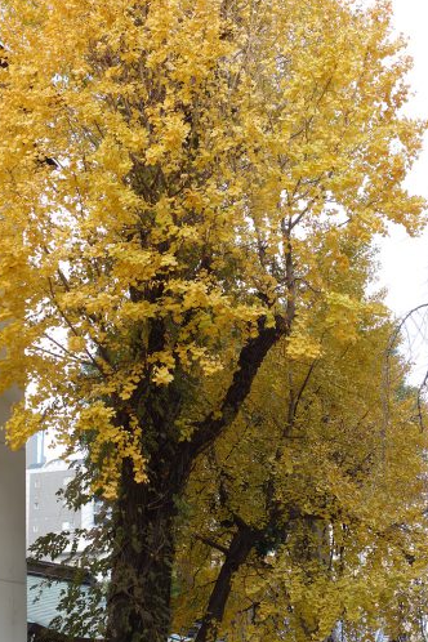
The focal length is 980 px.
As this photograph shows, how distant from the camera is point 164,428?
35.3 feet

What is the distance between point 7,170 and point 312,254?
10.2 feet

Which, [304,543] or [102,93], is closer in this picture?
[102,93]

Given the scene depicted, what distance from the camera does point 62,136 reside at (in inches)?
388

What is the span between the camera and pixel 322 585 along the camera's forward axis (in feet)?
33.4

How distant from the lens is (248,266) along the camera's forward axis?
985cm

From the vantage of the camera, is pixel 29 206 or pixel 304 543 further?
pixel 304 543

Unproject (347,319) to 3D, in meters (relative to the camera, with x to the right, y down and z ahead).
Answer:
(1.27, -0.02, 9.28)

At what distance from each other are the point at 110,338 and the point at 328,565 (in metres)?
3.80

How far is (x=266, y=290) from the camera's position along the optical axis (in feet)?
31.9

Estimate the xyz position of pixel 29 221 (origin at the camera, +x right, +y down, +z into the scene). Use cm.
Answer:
(-176, -95, 941)

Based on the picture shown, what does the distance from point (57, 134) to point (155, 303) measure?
1949mm

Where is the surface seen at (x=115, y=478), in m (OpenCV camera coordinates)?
(-1.00, 1.60, 9.98)

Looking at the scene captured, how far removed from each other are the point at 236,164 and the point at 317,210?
41.8 inches

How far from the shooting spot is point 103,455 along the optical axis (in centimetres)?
1090

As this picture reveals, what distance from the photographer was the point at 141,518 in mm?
10453

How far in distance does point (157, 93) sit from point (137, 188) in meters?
1.10

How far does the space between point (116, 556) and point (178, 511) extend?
0.91m

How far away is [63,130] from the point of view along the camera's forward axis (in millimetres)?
9828

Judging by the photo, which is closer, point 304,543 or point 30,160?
point 30,160

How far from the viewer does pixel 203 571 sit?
1286 cm
